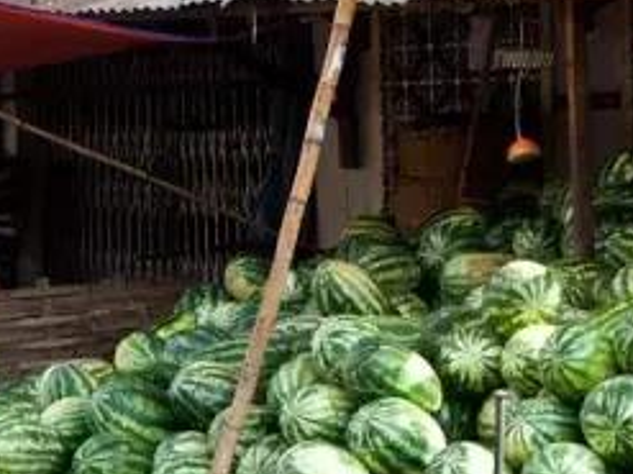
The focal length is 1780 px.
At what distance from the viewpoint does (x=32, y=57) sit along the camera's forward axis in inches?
328

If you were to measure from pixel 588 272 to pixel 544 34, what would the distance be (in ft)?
7.41

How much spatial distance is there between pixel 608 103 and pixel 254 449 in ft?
10.9

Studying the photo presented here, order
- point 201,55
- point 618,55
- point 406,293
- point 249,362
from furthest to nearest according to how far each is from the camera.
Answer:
point 201,55
point 618,55
point 406,293
point 249,362

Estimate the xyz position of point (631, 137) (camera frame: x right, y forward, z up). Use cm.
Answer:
(140, 799, 44)

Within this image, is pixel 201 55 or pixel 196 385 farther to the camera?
pixel 201 55

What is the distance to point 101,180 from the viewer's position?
36.2ft

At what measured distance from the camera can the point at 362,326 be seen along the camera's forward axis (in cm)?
584

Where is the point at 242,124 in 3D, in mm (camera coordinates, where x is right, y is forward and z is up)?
(-411, 9854, 622)

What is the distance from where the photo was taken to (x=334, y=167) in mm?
9584

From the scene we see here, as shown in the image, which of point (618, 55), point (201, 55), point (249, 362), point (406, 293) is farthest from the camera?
point (201, 55)

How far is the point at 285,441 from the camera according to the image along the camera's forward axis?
5497mm

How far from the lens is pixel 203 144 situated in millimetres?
10086

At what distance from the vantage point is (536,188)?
25.4 feet

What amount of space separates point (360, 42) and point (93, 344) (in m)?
2.26

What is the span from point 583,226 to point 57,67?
525 cm

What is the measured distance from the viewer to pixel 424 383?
5.38m

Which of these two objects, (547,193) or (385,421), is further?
(547,193)

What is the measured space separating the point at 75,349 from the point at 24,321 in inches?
11.5

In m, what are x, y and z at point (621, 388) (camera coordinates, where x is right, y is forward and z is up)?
(0.84, 4.94, -0.42)

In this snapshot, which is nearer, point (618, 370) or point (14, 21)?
point (618, 370)

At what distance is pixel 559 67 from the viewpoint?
26.8 ft

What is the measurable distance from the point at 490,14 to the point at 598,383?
343cm
